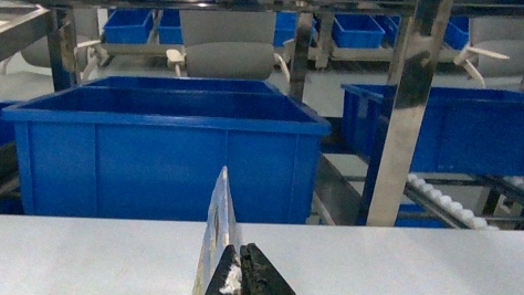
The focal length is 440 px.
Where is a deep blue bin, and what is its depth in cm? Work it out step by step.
Position in the image: (106, 151)
Edge pixels: (17, 145), (319, 153)
Size in pixels = sqrt((319 - 17)^2 + (153 - 145)^2) = 302 px
True size: about 43.3 cm
Distance from the camera = focal length * true size / size in pixels = 440 * 43.3 / 302 = 63.1 cm
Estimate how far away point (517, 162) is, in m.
0.997
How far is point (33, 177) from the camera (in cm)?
65.3
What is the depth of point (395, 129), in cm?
52.9
